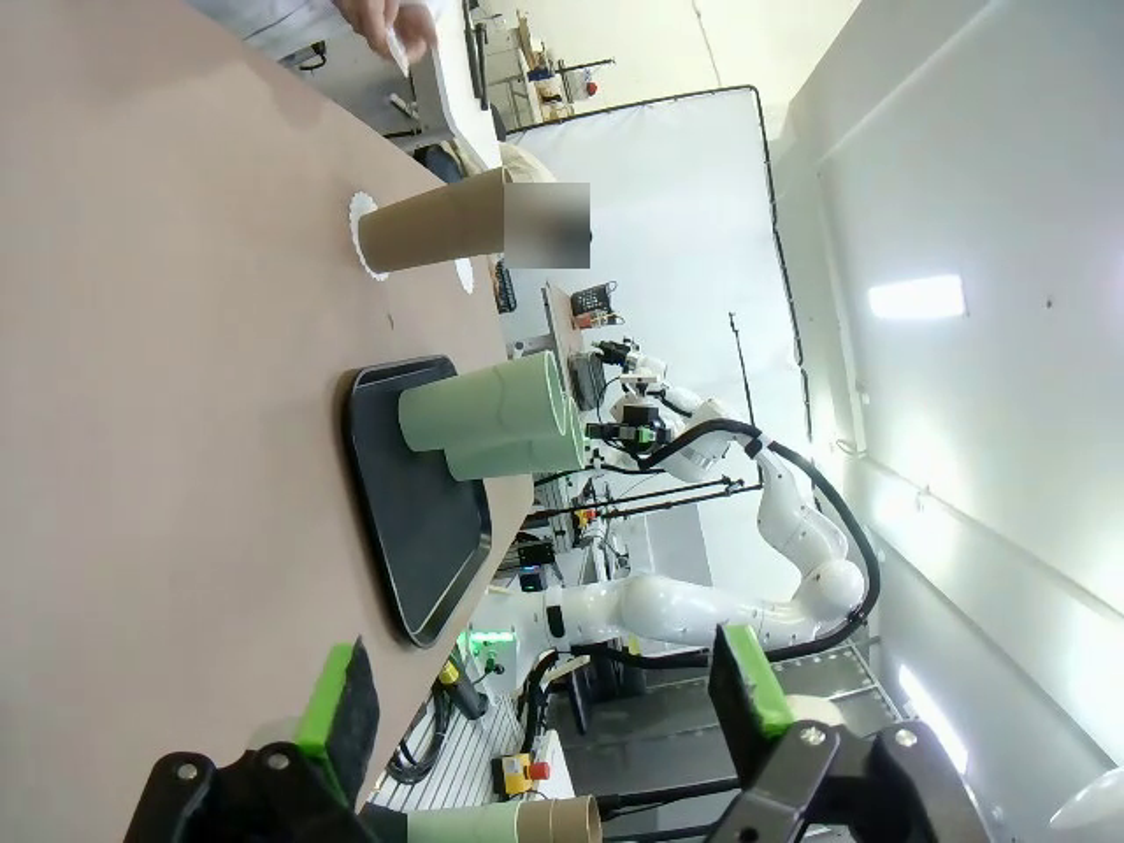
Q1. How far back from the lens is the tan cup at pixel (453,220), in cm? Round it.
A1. 58

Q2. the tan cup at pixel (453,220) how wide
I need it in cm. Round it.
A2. 7

